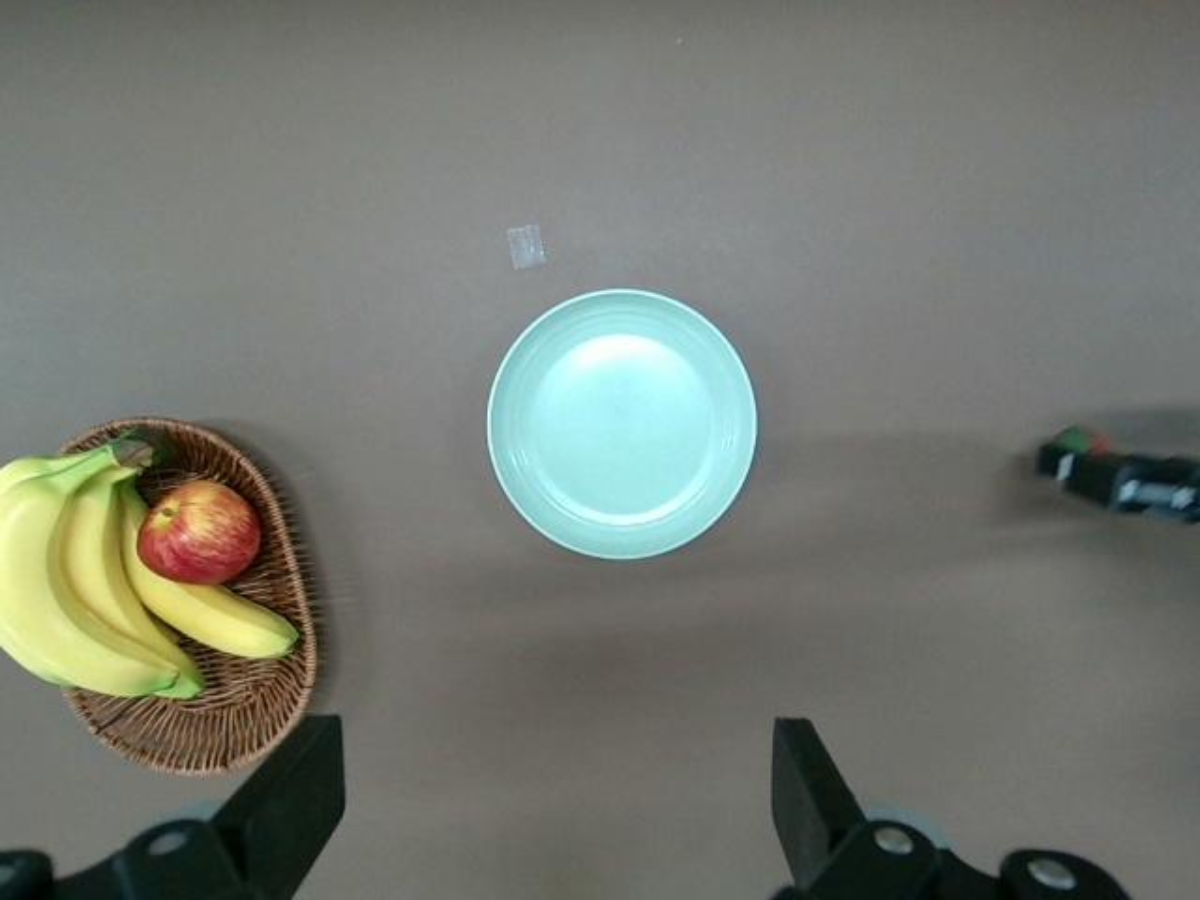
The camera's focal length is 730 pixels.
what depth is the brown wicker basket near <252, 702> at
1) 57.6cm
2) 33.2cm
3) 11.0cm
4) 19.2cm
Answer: 1) 57.6cm
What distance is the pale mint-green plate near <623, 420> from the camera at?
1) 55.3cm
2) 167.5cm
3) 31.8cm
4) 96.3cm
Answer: 1) 55.3cm
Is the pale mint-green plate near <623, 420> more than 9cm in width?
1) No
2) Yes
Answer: 2) Yes
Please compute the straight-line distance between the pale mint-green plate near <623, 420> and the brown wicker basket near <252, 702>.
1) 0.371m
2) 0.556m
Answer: 1) 0.371m
